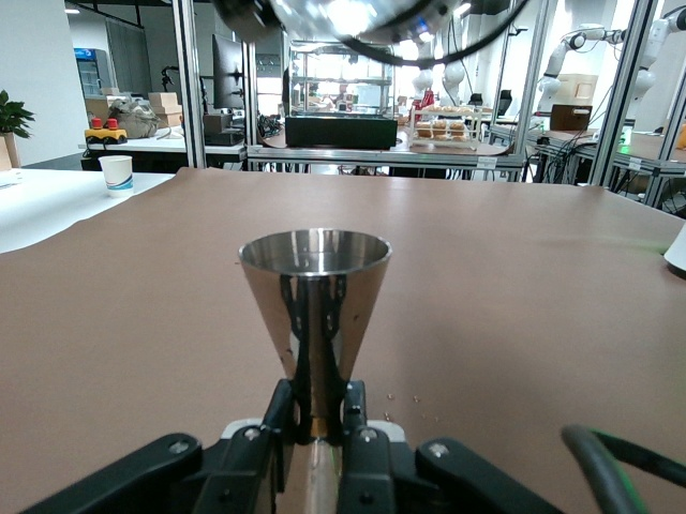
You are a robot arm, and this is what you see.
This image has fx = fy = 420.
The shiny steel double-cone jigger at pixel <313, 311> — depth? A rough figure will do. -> Depth: 4 inches.
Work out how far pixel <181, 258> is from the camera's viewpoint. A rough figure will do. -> It's 23 inches away.
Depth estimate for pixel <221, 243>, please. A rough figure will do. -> Around 26 inches.
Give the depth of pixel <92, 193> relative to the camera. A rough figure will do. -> Roughly 37 inches from the viewpoint.
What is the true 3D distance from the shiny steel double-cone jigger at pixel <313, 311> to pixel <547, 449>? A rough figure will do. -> About 10 inches, straight-line.
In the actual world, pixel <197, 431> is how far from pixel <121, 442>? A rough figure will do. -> That's roughly 2 inches.
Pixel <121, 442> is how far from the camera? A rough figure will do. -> It's about 11 inches away.
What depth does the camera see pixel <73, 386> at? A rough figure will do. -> I'd say 13 inches.
